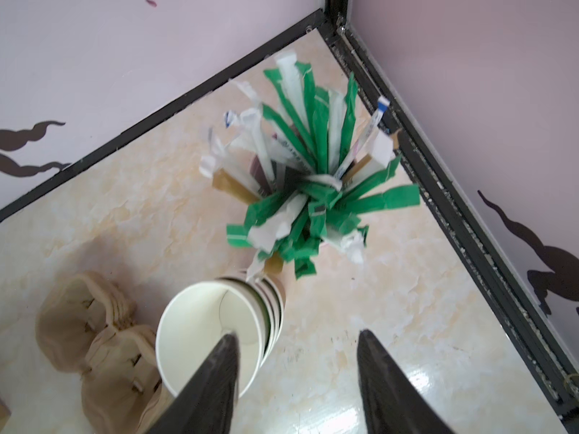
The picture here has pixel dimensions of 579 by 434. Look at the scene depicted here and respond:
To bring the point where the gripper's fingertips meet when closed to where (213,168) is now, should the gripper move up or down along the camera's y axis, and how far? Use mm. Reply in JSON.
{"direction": "up", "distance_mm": 78}

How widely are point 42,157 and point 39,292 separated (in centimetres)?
21.4

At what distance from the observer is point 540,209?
0.265m

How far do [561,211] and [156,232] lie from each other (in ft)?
1.698

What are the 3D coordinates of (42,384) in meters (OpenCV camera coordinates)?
(-0.383, 0.244, 0.401)

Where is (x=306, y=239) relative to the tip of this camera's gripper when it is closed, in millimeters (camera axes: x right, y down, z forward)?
(10, -32, 73)

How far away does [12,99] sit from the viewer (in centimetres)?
34.0

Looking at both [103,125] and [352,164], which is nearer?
[352,164]

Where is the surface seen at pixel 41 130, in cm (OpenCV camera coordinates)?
(-39.4, -13.1, 39.3)

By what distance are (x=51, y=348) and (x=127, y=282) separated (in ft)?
0.346

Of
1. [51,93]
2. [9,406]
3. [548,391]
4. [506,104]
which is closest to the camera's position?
[506,104]

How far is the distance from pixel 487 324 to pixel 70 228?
64.8 centimetres

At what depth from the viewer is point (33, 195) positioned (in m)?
0.461

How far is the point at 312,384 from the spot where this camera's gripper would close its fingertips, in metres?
0.297

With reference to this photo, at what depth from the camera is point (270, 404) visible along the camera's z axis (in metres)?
0.346

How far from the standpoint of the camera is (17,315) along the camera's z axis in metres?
0.421

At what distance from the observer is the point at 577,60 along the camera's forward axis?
17.1 cm

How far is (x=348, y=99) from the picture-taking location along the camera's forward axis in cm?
16.8

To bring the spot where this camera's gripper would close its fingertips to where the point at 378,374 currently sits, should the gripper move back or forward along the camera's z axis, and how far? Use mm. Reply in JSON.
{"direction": "back", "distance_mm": 22}

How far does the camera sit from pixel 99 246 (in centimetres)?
41.1

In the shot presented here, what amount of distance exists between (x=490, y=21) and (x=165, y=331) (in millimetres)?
386

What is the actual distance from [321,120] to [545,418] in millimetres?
427

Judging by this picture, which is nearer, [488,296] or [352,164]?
[352,164]

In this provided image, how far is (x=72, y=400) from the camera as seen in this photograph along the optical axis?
39.0cm

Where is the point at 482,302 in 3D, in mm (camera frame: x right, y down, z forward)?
(255, 105, 318)

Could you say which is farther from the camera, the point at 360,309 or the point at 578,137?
the point at 360,309

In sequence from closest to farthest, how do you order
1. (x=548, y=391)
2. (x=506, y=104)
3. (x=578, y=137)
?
1. (x=578, y=137)
2. (x=506, y=104)
3. (x=548, y=391)
